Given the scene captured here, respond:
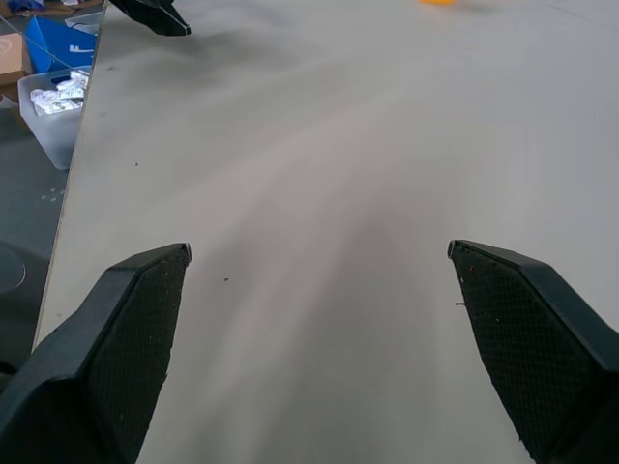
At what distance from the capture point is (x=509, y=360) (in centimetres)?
7.5

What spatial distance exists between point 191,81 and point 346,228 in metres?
0.151

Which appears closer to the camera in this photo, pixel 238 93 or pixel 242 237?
pixel 242 237

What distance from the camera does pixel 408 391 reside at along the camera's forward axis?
101mm

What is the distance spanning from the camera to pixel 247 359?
0.357 ft

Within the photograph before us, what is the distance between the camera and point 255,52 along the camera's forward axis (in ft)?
0.865

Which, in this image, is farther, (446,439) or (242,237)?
(242,237)

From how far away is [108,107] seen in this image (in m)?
0.211

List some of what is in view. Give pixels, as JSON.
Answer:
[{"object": "blue box", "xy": [58, 43]}]

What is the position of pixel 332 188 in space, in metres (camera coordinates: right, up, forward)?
(0.012, 0.018, 0.162)

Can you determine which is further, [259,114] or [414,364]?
[259,114]

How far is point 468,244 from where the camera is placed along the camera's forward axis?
0.311 ft

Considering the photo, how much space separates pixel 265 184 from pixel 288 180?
0.010m

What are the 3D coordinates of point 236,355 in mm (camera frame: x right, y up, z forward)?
(-19, -36, 109)

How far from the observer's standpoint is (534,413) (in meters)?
0.068

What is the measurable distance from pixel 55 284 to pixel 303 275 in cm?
8.3

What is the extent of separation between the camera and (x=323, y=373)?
0.107 metres

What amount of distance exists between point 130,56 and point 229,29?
3.15 inches
